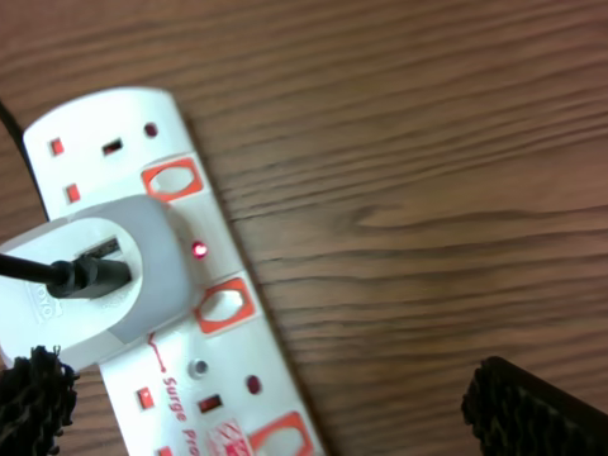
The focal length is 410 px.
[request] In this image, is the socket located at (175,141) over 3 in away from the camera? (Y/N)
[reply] Y
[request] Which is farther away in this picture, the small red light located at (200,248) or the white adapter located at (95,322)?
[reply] small red light
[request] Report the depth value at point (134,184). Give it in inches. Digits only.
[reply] 6.4
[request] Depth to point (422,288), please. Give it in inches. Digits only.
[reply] 7.1
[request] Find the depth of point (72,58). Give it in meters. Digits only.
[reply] 0.200
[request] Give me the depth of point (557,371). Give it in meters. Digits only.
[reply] 0.174
